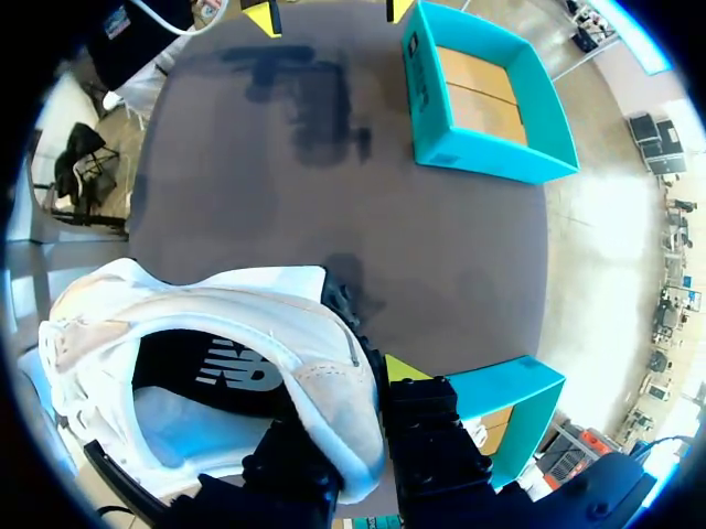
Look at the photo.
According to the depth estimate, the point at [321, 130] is 35.1 cm from the camera.
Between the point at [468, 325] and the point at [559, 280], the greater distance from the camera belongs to the point at [559, 280].
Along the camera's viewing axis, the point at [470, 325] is 41.5 cm out.
